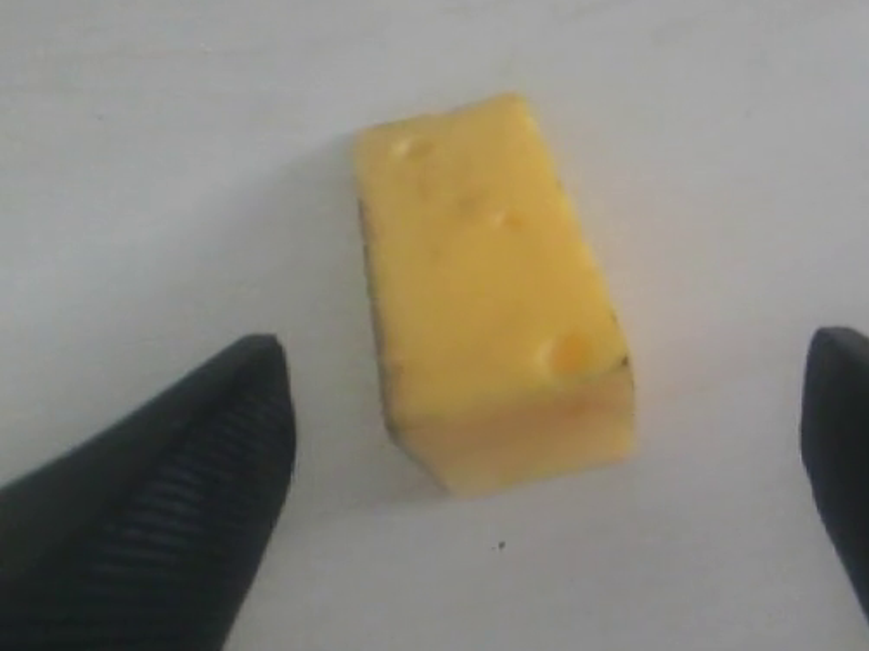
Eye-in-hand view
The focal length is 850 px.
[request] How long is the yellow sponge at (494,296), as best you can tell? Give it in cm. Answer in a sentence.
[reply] Judging from the image, the yellow sponge at (494,296) is about 7 cm long.
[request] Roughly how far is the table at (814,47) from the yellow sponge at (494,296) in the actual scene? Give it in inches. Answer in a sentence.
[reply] The real-world distance between the table at (814,47) and the yellow sponge at (494,296) is approximately 3 in.
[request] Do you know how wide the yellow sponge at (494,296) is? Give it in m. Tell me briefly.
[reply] Width-wise, the yellow sponge at (494,296) comes in at 0.03 m.
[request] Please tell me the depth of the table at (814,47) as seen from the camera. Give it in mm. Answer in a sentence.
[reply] The z-distance from the camera to the table at (814,47) is 167 mm.
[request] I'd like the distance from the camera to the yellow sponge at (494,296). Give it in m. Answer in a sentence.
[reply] The camera sees the yellow sponge at (494,296) at a depth of 0.12 m.
